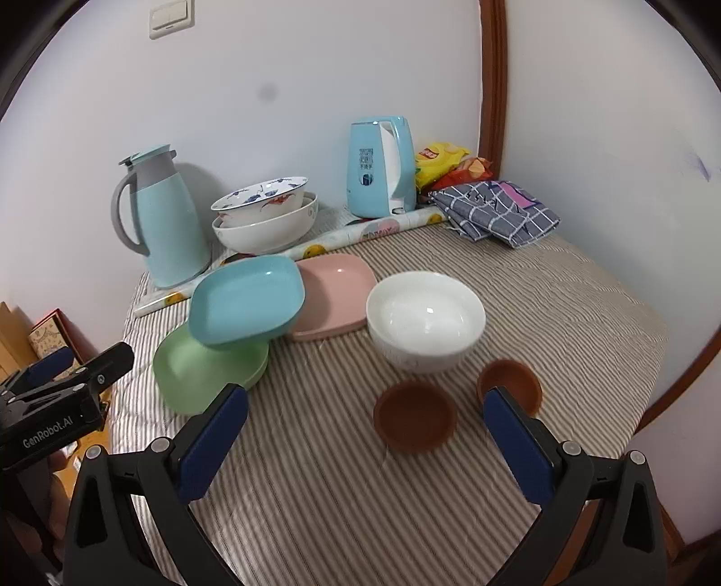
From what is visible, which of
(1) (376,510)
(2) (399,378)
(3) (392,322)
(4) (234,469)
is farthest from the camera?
(3) (392,322)

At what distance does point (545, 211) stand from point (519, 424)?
0.627 meters

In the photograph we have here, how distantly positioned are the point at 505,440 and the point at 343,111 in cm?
63.0

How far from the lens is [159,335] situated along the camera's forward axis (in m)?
0.330

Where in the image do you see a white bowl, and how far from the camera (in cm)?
[426,320], 32.1 cm

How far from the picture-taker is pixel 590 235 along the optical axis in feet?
1.716

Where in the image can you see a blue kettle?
[381, 167]

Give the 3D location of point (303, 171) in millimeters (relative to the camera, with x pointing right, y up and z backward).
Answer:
(-136, 293, -538)

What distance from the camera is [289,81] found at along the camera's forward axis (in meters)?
0.397

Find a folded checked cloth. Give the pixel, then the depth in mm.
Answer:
[496, 212], 485 mm

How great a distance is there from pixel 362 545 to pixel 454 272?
382mm

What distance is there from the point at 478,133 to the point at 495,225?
473 mm

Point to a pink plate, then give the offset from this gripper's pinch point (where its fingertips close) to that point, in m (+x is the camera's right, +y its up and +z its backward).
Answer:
[338, 293], offset (-0.039, 0.055, -0.256)

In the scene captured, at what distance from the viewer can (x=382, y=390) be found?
27.3cm

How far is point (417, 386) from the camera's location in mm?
246

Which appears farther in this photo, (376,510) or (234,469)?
(234,469)

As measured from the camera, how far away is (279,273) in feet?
1.134

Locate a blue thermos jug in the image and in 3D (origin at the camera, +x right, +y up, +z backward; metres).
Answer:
[158,221], at (-0.330, 0.136, -0.334)

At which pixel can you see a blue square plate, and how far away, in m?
(246,300), 0.326 m

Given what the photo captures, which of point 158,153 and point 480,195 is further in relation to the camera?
point 480,195

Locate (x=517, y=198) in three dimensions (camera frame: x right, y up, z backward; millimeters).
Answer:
(351, 253, -538)

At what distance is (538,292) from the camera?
0.379 meters

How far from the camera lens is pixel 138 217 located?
0.313 m
